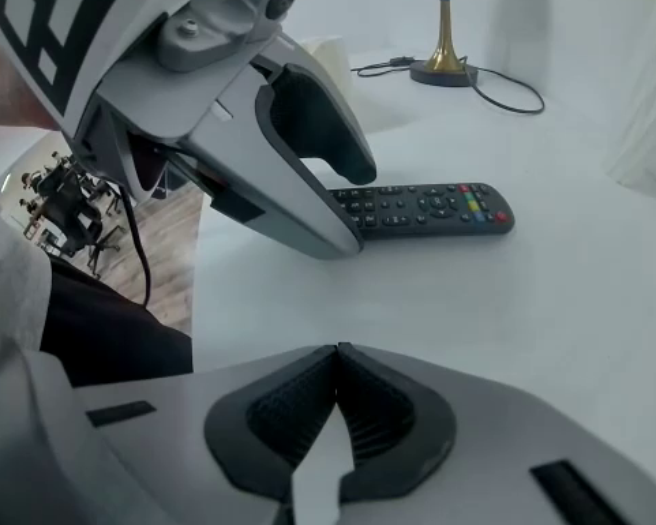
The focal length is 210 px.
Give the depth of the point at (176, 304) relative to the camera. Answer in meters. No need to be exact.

1.16 m

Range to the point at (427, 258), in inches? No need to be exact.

5 in

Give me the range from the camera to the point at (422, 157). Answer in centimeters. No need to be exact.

17 cm

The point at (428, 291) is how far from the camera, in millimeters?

117 mm

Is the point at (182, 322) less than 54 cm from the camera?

no

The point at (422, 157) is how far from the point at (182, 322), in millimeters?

1404 mm

